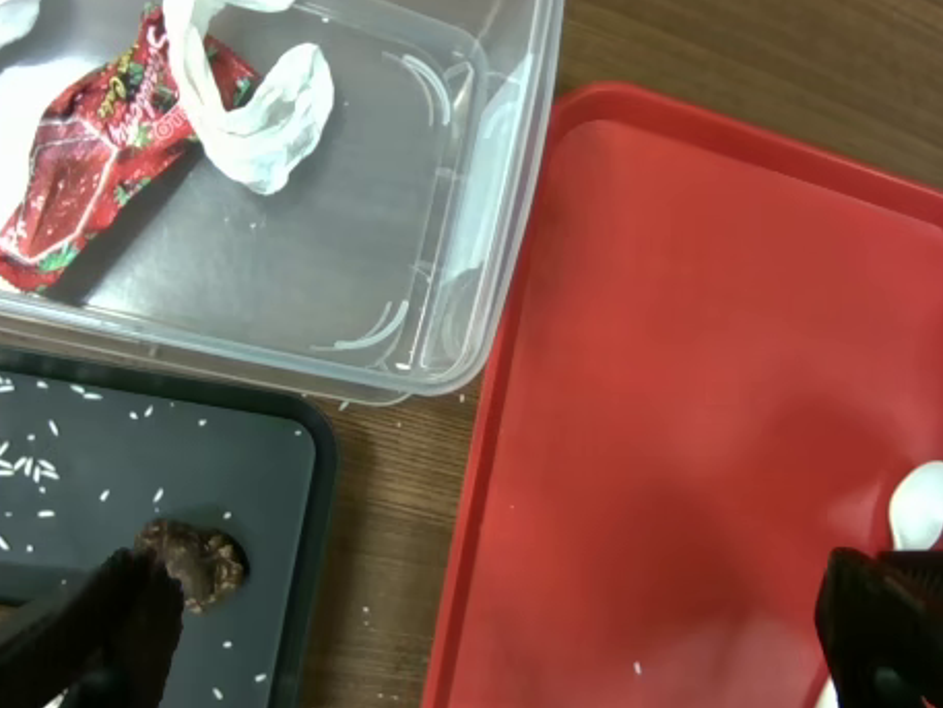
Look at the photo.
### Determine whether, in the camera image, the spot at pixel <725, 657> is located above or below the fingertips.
The spot at pixel <725, 657> appears below the fingertips in the camera image.

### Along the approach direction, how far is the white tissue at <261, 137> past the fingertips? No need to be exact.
Still 22 centimetres.

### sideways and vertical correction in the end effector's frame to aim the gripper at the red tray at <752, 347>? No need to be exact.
The gripper should go 14 centimetres right and 9 centimetres down.

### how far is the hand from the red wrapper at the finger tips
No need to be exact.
Approximately 26 centimetres.

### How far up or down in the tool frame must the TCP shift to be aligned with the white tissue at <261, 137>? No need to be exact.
The gripper should go 3 centimetres up.

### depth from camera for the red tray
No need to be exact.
Somewhere near 36 centimetres.

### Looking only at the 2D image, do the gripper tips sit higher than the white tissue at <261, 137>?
No.

